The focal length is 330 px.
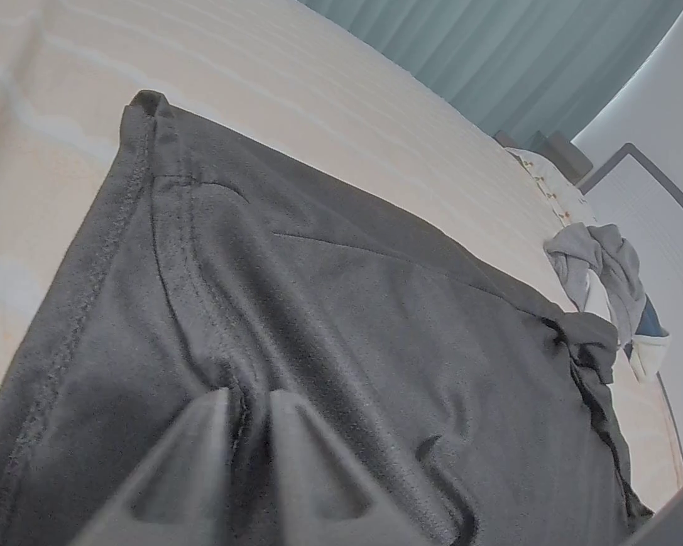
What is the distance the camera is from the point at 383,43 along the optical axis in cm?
126.5

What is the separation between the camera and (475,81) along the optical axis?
1.405 m

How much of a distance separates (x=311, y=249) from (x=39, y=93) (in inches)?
6.43

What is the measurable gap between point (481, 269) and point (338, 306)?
17.2 cm

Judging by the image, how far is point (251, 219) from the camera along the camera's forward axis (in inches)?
5.37

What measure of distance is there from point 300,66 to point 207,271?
0.340 metres

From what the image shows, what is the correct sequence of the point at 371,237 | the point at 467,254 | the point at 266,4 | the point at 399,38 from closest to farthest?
1. the point at 371,237
2. the point at 467,254
3. the point at 266,4
4. the point at 399,38

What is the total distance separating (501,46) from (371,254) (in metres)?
1.659

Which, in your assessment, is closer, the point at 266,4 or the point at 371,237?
the point at 371,237

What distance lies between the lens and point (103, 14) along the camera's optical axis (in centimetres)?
16.7

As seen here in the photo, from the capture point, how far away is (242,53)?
27.0cm

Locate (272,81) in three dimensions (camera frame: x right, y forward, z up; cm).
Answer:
(-5.7, 26.5, 17.7)

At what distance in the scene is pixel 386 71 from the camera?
0.709 meters

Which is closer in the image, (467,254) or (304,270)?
(304,270)

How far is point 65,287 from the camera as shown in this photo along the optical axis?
0.246 feet

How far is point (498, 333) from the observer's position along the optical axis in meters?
0.235

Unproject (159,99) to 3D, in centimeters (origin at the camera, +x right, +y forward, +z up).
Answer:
(-9.2, 13.7, 9.2)

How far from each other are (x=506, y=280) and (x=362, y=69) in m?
0.475

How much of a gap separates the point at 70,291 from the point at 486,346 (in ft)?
0.747

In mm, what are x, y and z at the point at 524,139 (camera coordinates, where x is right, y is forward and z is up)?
(1045, 1661, 683)

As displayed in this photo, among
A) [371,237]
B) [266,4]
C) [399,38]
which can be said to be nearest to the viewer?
[371,237]

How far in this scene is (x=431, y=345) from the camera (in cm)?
17.7
